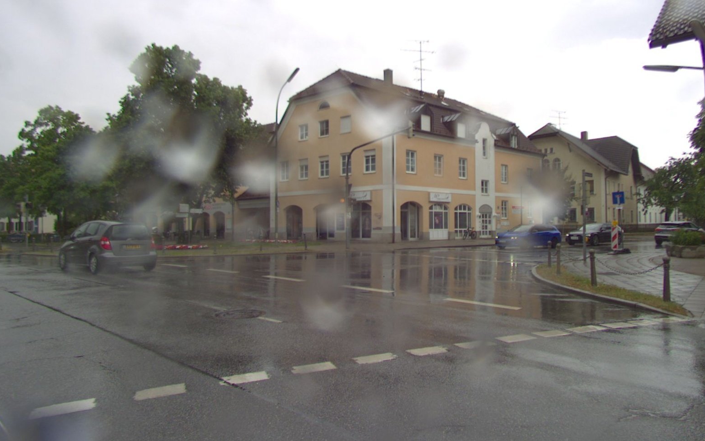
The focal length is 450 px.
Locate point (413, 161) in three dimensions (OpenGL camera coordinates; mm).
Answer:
(4522, 4213, -33120)

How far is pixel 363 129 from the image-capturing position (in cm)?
3279

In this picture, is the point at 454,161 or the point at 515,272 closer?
the point at 454,161

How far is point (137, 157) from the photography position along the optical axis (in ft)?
91.8

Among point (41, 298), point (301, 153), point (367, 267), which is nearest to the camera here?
point (41, 298)

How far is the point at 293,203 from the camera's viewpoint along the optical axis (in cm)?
3746

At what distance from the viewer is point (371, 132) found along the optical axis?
3234 centimetres

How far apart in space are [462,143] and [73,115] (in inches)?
1813

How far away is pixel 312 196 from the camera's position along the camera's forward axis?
3607cm

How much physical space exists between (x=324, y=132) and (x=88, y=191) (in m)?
21.8

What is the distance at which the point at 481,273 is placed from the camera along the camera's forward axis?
3795 centimetres

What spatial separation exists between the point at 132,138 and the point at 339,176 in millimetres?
14093

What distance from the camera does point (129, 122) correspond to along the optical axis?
30962mm

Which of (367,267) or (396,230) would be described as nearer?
(396,230)

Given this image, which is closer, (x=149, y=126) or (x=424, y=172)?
(x=149, y=126)

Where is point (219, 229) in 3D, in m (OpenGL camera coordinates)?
(-13.92, -0.89, -48.38)

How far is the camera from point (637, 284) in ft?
35.7

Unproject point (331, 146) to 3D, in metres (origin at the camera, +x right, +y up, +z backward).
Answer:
(-1.58, 5.50, -34.80)

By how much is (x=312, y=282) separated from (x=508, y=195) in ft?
62.6

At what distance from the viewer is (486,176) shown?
38.4 m

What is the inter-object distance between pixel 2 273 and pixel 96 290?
6.24 metres

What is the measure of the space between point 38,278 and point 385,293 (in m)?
21.7

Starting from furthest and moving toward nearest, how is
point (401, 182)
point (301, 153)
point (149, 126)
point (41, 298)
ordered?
point (301, 153)
point (401, 182)
point (149, 126)
point (41, 298)
